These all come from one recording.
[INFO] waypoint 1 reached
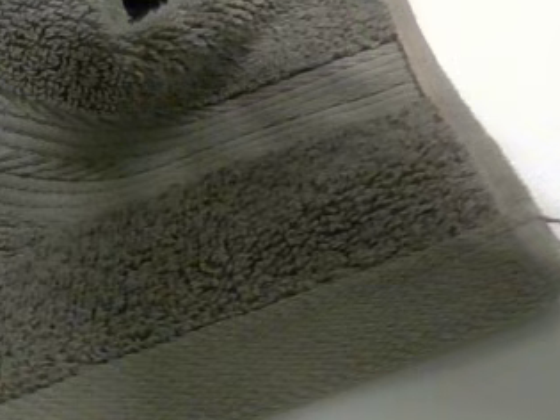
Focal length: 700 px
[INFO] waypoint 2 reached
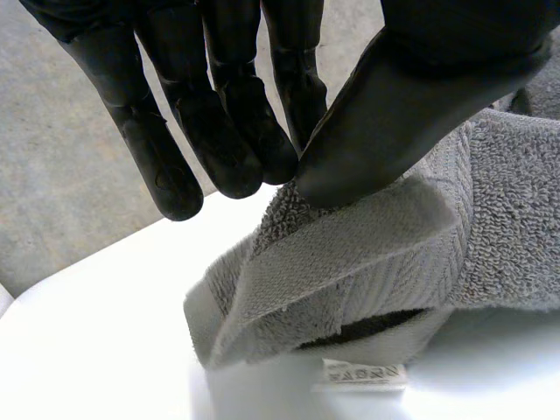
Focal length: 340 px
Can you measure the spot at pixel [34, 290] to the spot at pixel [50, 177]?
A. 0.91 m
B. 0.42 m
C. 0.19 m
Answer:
C
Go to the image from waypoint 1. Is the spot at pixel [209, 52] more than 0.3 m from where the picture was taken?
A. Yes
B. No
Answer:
B
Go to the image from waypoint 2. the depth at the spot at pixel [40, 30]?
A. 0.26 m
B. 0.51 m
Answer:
B
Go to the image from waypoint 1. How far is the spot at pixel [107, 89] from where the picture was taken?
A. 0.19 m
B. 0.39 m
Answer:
A
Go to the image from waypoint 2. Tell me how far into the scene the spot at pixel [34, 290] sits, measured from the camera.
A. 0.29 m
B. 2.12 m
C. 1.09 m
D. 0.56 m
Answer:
D
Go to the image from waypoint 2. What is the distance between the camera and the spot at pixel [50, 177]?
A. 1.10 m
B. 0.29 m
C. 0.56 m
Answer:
C
